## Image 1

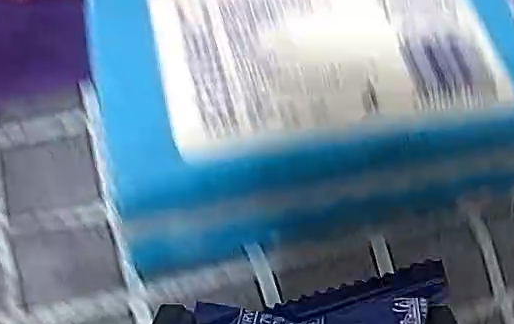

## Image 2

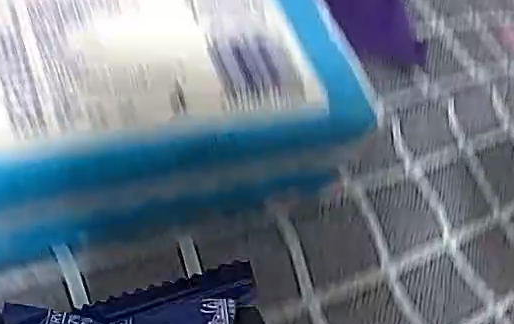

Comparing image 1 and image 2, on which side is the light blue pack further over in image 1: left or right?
right
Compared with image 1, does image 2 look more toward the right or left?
right
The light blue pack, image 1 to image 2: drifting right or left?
left
